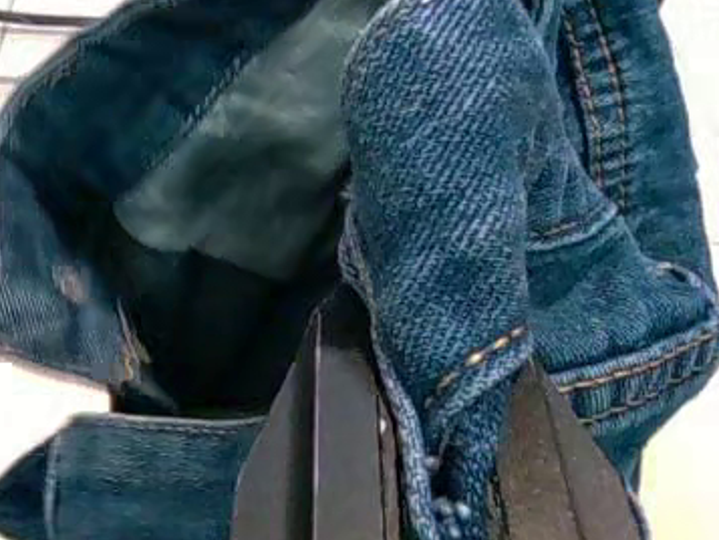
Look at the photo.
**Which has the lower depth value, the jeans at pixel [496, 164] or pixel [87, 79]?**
jeans at pixel [496, 164]

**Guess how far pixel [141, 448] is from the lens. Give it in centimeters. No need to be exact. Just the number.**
13

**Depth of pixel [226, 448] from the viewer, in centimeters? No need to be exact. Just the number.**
13

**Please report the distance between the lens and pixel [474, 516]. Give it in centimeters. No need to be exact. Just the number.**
7

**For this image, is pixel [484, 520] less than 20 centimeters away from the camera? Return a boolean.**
true

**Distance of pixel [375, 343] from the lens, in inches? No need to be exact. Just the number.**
3

